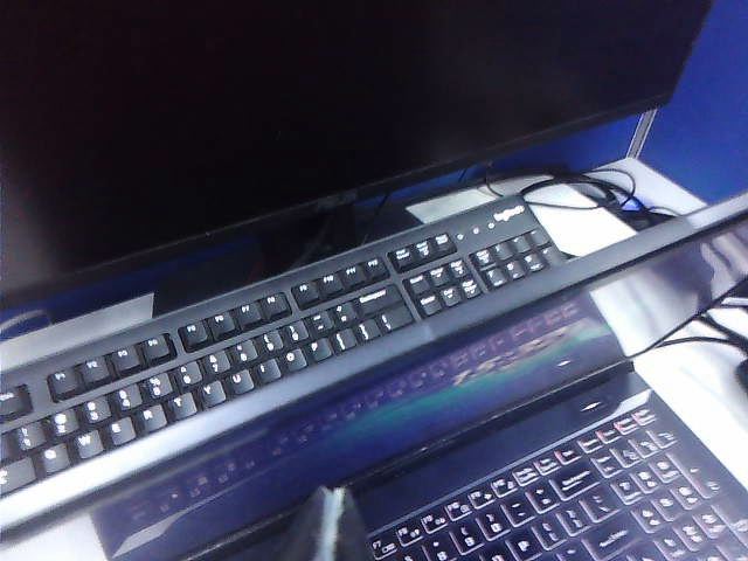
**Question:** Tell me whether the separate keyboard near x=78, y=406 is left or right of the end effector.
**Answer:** Left

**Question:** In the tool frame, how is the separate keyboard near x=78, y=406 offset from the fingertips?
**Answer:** Left by 7.3 inches, down by 6.0 inches and forward by 7.5 inches

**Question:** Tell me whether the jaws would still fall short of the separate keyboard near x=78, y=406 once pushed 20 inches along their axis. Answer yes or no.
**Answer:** No

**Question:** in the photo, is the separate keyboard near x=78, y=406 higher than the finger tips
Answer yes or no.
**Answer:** Yes

